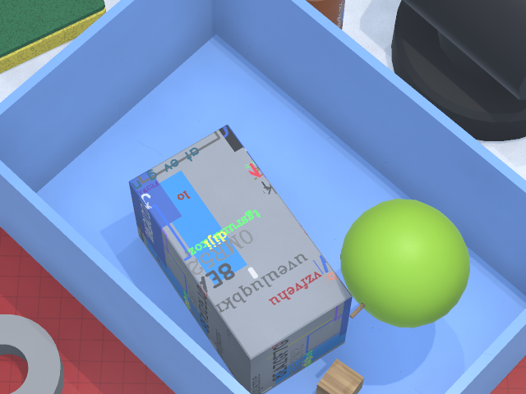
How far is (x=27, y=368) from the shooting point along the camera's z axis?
90.6 cm

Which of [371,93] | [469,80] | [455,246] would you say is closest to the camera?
[455,246]

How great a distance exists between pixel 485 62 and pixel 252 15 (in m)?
0.148

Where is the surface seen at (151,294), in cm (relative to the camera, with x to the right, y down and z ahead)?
(-6.9, 6.0, 92.3)

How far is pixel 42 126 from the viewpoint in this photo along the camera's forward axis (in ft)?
2.932

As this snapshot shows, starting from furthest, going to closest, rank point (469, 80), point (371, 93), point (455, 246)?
point (469, 80)
point (371, 93)
point (455, 246)

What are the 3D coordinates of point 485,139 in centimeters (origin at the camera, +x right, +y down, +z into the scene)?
(14.4, -3.8, 96.4)

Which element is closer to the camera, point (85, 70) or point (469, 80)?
point (85, 70)

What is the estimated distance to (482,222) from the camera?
0.894m

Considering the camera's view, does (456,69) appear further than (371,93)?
Yes

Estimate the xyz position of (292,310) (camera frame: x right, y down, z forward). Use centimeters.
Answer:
(1.7, 6.3, 83.1)

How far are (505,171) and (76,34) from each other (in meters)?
0.323

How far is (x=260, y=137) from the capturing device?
96.8 centimetres

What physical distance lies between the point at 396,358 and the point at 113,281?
0.199 m

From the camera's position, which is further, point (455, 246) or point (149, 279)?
point (149, 279)

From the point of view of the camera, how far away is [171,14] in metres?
0.926

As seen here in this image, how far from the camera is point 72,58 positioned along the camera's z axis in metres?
0.864

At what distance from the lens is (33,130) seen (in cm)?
88.7

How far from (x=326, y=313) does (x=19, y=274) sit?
212 mm

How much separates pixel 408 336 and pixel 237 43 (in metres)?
0.226

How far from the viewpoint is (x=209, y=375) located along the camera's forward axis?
2.596 ft

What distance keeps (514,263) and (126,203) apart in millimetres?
246

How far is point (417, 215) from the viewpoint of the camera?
0.806m
